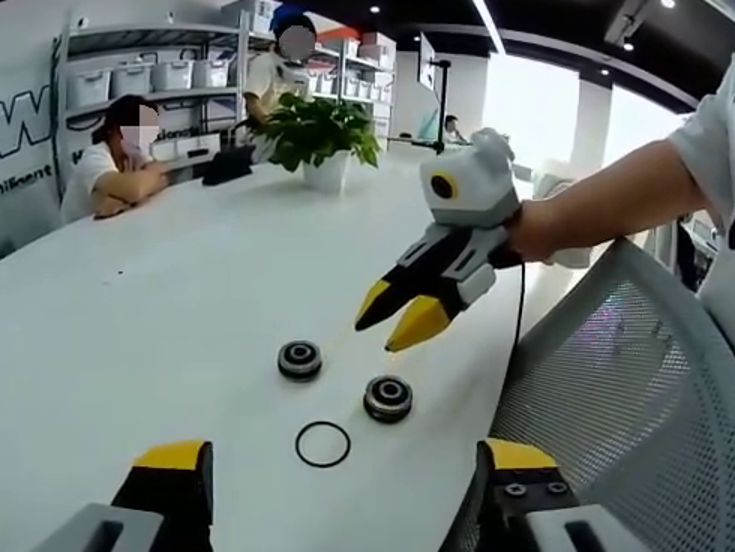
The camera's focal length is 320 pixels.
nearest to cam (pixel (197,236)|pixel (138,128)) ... pixel (197,236)
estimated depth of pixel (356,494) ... 189 millimetres
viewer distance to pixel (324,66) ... 3381 millimetres
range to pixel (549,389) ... 262 millimetres
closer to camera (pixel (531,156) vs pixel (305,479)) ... pixel (305,479)
